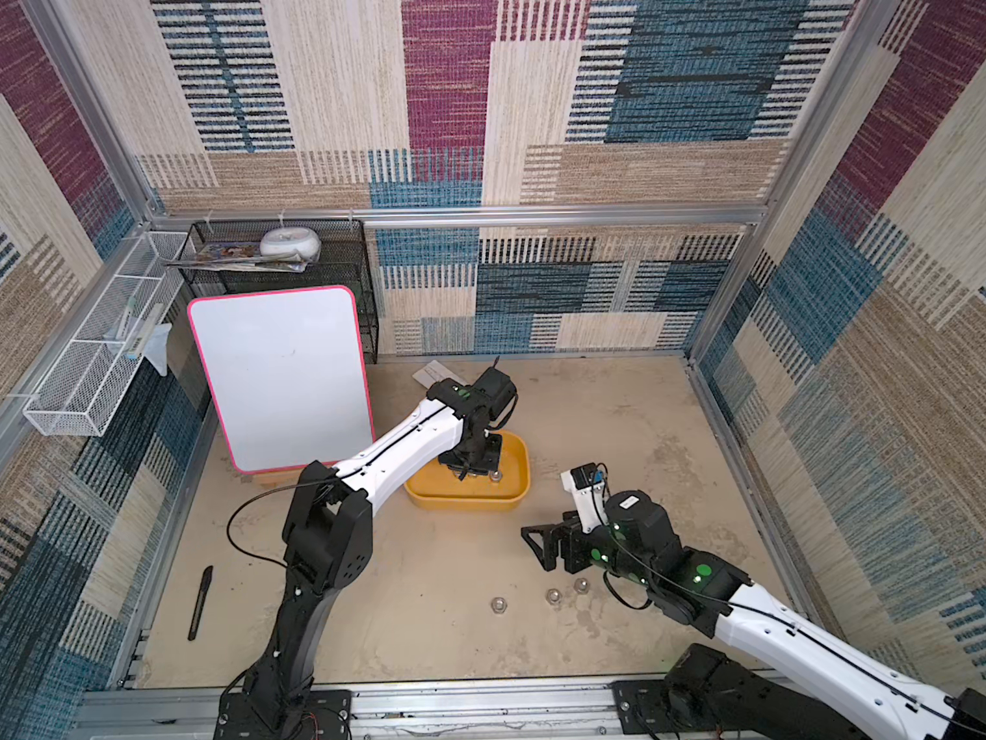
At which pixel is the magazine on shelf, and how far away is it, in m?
(230, 255), 0.934 m
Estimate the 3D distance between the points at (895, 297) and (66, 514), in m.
1.265
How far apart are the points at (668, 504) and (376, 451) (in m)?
0.671
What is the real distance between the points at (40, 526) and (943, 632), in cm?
124.9
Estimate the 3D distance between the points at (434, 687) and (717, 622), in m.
0.447
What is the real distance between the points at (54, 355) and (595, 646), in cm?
93.7
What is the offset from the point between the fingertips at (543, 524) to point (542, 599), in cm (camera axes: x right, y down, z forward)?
1.2, 14.6, 6.6
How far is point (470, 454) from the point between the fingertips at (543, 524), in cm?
16.6
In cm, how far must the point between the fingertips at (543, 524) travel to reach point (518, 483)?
21.1
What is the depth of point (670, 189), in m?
0.942
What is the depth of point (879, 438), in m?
0.749
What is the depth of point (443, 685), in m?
0.787
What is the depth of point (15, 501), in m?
0.656
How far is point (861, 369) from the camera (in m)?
0.779
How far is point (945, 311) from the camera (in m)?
0.643
